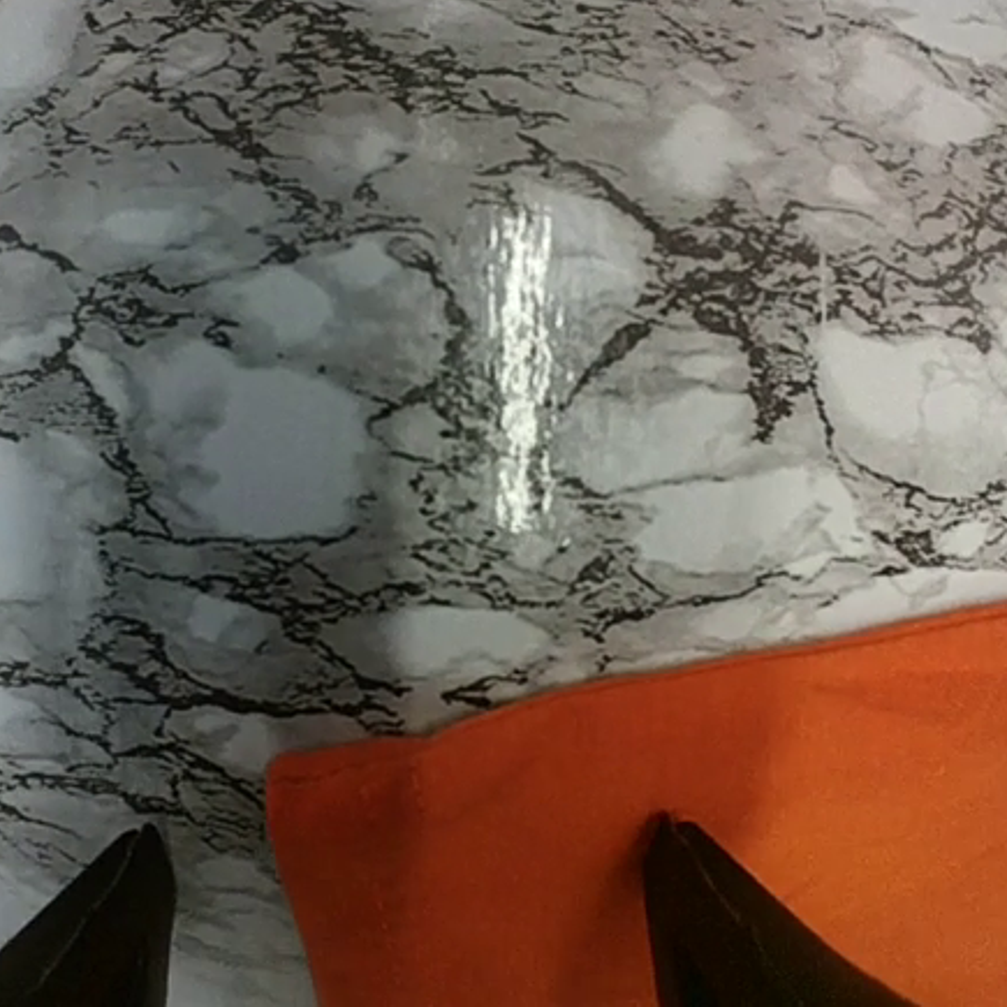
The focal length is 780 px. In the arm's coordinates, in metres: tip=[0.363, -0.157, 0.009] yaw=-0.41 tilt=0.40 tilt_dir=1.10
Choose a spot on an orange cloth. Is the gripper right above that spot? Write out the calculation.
Orange cloth: at (920, 781)
Going straight down, the gripper lands at: (408, 869)
Gap right in the image ≈ 0.078 m
Gap up in the image ≈ 0.004 m
Image right, in the arm's axes = (cos(yaw), sin(yaw)) = (cos(-0.41), sin(-0.41)) = (0.917, -0.399)
Image up, in the arm's axes = (-sin(yaw), cos(yaw)) = (0.399, 0.917)
Move = gap right × image right + gap up × image up = 0.078 × (0.917, -0.399) + 0.004 × (0.399, 0.917) = (0.073, -0.027) m
New position = tip + move = (0.363, -0.157) + (0.073, -0.027) = (0.436, -0.184) m
Length of the move = √(0.073² + (-0.027)²) = 0.078 m
Lined up (within 0.02 m)? 0.078 ≥ 0.02, so no
